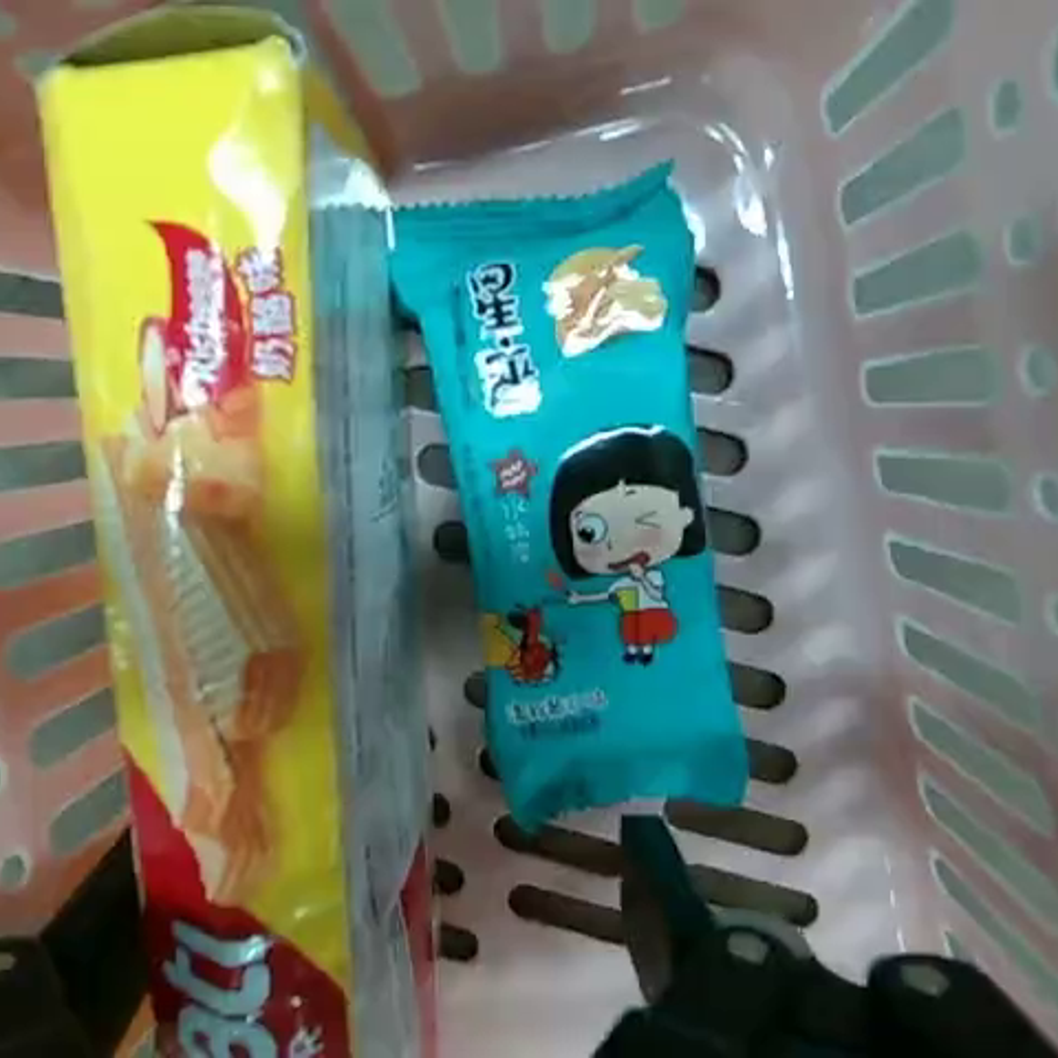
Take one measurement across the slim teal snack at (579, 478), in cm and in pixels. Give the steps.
Actual size ≈ 11.8 cm
Edges: (533, 201), (632, 797)
Apparent size = √((632 - 533)² + (797 - 201)²) = 604 px
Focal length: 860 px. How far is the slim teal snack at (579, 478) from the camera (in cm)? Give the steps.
Distance from the camera = focal length × actual size / apparent size = 860 × 11.8 / 604 = 16.8 cm
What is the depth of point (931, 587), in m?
0.153
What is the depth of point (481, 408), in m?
0.158
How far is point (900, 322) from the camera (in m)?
0.146
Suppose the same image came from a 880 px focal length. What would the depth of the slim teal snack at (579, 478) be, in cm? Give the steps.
Distance from the camera = focal length × actual size / apparent size = 880 × 11.8 / 604 = 17.2 cm
